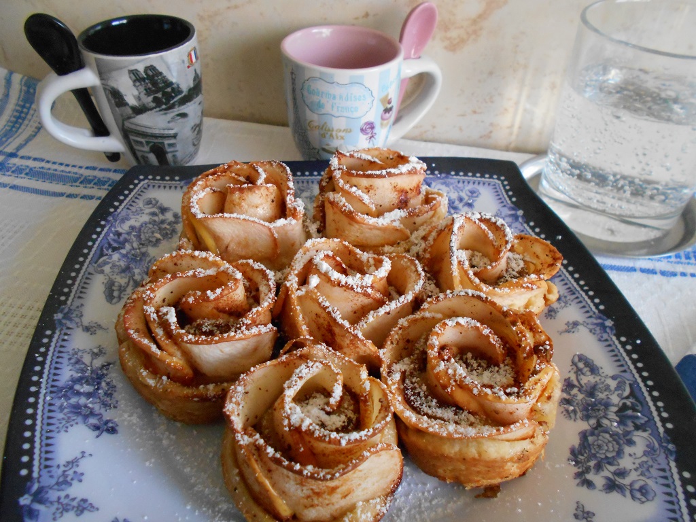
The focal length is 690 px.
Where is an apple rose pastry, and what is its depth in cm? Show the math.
Location: (471, 387)
Endpoints: (443, 294), (499, 484)
Apparent size = sqrt((499 - 443)^2 + (484 - 294)^2) = 198 px
Real size: about 7.7 cm
Depth = focal length * real size / apparent size = 690 * 7.7 / 198 = 26.8 cm
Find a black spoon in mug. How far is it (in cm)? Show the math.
Location: (64, 62)
Endpoints: (37, 12), (117, 160)
Apparent size = sqrt((117 - 37)^2 + (160 - 12)^2) = 168 px
Real size: about 8.5 cm
Depth = focal length * real size / apparent size = 690 * 8.5 / 168 = 34.9 cm
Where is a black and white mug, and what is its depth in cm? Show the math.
Location: (136, 90)
Endpoints: (38, 107), (200, 79)
Apparent size = sqrt((200 - 38)^2 + (107 - 79)^2) = 164 px
Real size: about 8.9 cm
Depth = focal length * real size / apparent size = 690 * 8.9 / 164 = 37.4 cm
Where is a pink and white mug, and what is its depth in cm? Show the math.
Location: (350, 89)
Endpoints: (285, 88), (439, 90)
Apparent size = sqrt((439 - 285)^2 + (90 - 88)^2) = 154 px
Real size: about 8.5 cm
Depth = focal length * real size / apparent size = 690 * 8.5 / 154 = 38.1 cm
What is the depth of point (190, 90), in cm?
37.9
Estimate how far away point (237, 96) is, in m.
0.45
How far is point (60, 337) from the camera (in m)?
0.30
